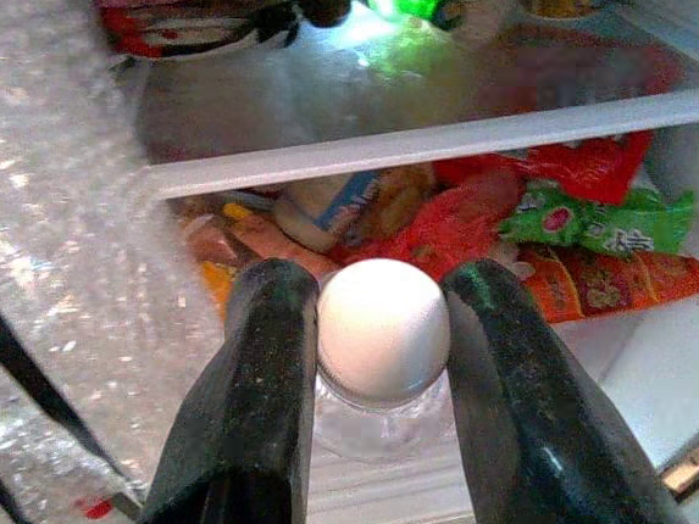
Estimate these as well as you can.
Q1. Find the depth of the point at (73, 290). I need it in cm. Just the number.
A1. 18.2

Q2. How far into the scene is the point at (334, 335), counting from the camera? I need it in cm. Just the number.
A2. 9.0

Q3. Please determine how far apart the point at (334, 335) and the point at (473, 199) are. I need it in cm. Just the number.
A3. 40.2

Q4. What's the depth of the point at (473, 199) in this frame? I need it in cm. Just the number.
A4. 46.7

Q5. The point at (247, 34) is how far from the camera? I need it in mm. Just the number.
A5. 510

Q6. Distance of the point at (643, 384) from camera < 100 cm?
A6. yes

